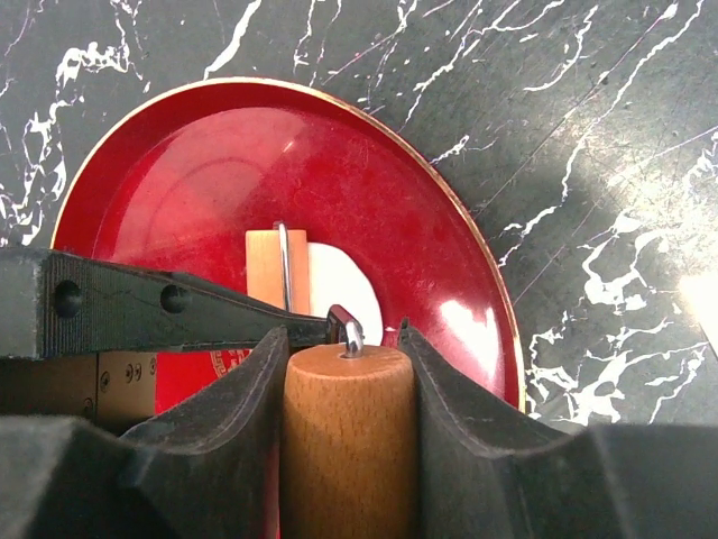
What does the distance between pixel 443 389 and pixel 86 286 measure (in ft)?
0.263

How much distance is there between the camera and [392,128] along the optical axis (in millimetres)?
238

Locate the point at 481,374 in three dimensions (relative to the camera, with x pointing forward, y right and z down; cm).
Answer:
(23.3, 5.9, 5.0)

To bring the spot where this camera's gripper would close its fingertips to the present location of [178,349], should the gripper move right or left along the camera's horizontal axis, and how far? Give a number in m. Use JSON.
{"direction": "left", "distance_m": 0.040}

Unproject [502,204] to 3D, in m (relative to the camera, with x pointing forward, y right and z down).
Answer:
(0.224, 0.065, -0.029)

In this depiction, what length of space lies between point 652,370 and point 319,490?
0.177 meters

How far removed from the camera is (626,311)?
0.690ft

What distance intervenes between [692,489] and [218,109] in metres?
0.272

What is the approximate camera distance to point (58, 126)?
0.324m

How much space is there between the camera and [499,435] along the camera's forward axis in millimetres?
70

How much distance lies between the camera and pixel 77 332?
4.07 inches

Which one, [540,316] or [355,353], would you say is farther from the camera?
[540,316]

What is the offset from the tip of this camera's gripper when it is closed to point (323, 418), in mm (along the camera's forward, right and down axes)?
(-51, 3, 11)

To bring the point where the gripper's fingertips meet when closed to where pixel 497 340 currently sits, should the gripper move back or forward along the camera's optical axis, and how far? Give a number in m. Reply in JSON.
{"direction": "forward", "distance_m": 0.078}

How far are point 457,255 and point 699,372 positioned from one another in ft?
0.368

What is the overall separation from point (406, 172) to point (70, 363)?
0.533ft

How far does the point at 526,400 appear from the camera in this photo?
233 mm

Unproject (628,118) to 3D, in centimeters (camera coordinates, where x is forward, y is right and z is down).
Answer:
(20.0, 11.0, -6.2)

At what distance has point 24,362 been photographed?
106mm

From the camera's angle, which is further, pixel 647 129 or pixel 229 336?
pixel 647 129

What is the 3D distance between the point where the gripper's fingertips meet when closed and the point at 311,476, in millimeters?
56

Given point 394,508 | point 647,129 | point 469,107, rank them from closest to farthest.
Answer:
1. point 394,508
2. point 647,129
3. point 469,107

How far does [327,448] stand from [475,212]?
6.23 inches

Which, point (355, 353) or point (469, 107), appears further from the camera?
point (469, 107)

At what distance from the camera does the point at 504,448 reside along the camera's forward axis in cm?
6.3

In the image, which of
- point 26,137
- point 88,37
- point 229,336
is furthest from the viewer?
point 26,137

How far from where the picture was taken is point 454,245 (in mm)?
230
